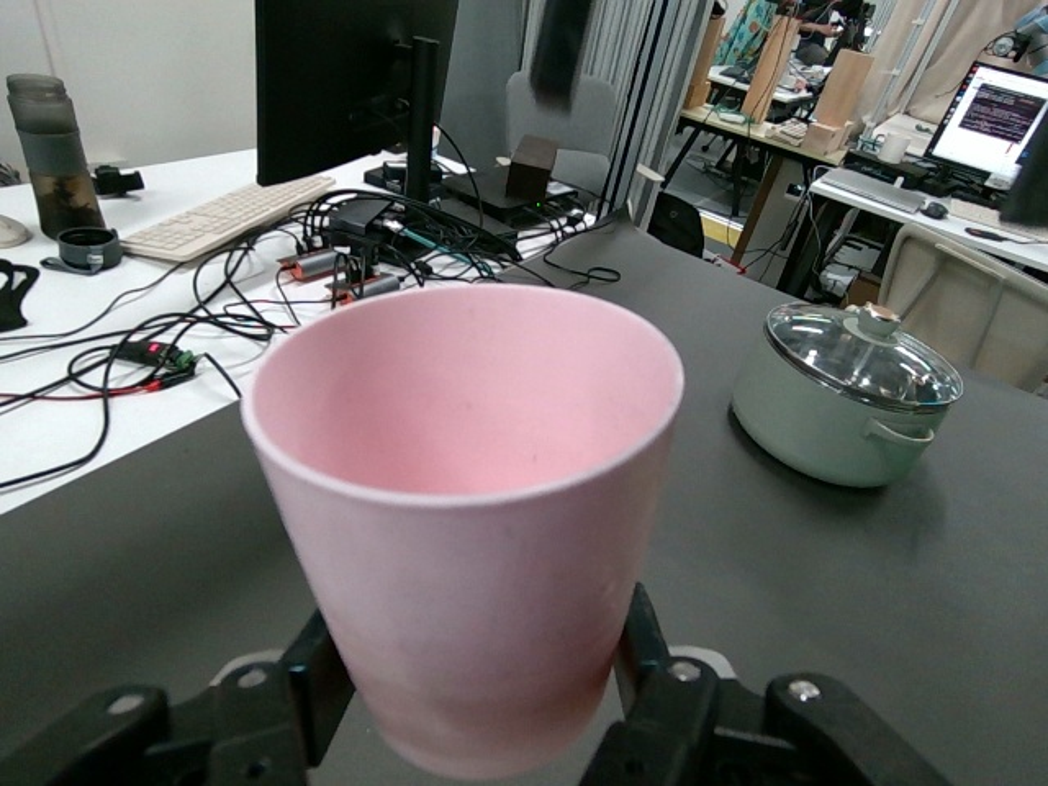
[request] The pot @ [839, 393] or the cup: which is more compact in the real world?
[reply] cup
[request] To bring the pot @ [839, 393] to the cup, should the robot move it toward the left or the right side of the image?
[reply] left
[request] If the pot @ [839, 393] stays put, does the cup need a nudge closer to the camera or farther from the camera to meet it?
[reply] farther
